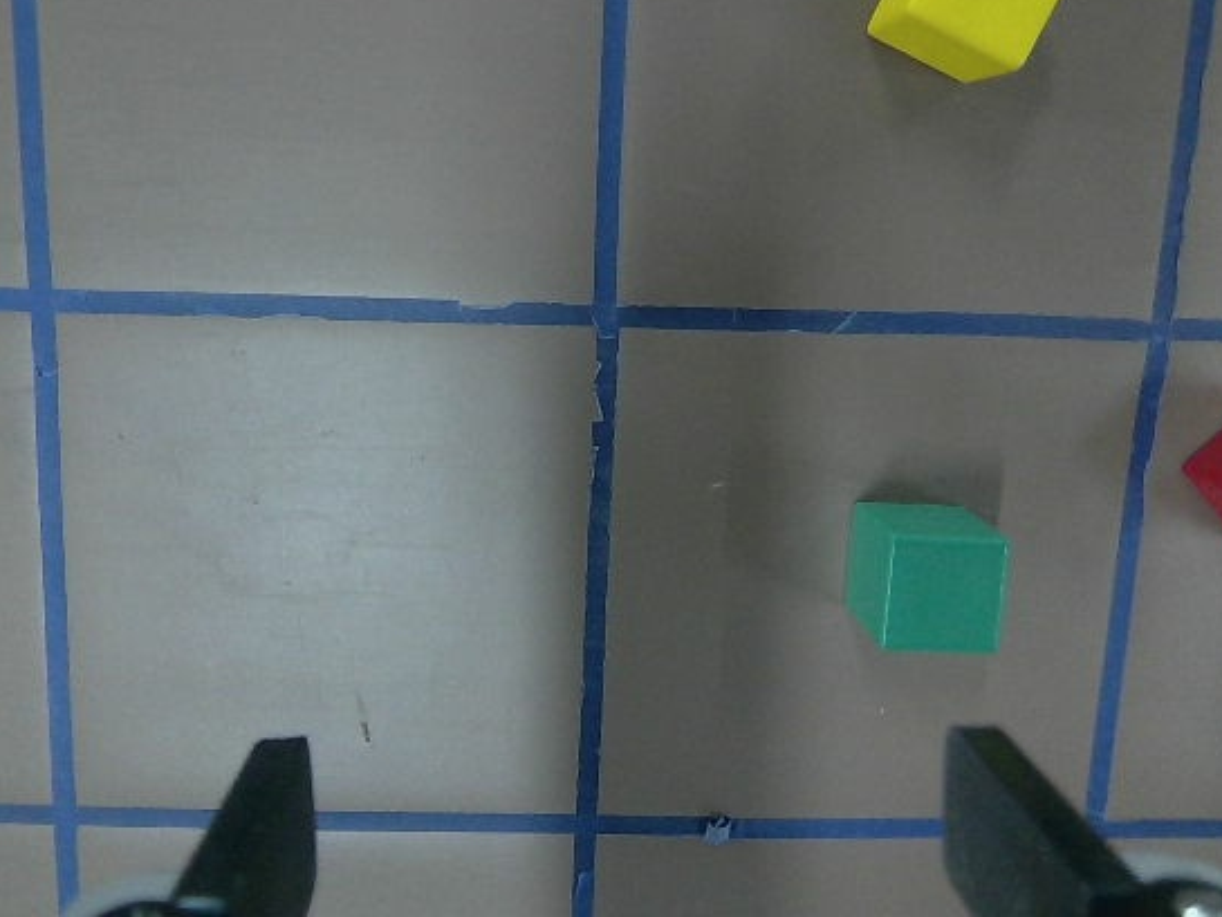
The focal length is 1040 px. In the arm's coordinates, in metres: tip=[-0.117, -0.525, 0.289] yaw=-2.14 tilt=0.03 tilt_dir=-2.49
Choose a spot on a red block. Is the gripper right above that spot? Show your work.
Red block: at (1218, 467)
Going straight down, the gripper lands at: (554, 431)
Gap right in the picture ≈ 0.287 m
Gap up in the picture ≈ -0.020 m
Picture right, in the arm's axes = (cos(yaw), sin(yaw)) = (cos(-2.14), sin(-2.14)) = (-0.539, -0.842)
Picture up, in the arm's axes = (-sin(yaw), cos(yaw)) = (0.842, -0.539)
Move = gap right × picture right + gap up × picture up = 0.287 × (-0.539, -0.842) + (-0.020) × (0.842, -0.539) = (-0.172, -0.231) m
New position = tip + move = (-0.117, -0.525) + (-0.172, -0.231) = (-0.289, -0.756) m
Length of the move = √((-0.172)² + (-0.231)²) = 0.288 m
Lined up (within 0.02 m)? 0.288 ≥ 0.02, so no
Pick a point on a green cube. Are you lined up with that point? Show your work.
Green cube: at (924, 563)
Going straight down, the gripper lands at: (554, 431)
Gap right in the picture ≈ 0.145 m
Gap up in the picture ≈ -0.048 m
Picture right, in the arm's axes = (cos(yaw), sin(yaw)) = (cos(-2.14), sin(-2.14)) = (-0.539, -0.842)
Picture up, in the arm's axes = (-sin(yaw), cos(yaw)) = (0.842, -0.539)
Move = gap right × picture right + gap up × picture up = 0.145 × (-0.539, -0.842) + (-0.048) × (0.842, -0.539) = (-0.119, -0.096) m
New position = tip + move = (-0.117, -0.525) + (-0.119, -0.096) = (-0.236, -0.621) m
Length of the move = √((-0.119)² + (-0.096)²) = 0.153 m
Lined up (within 0.02 m)? 0.153 ≥ 0.02, so no
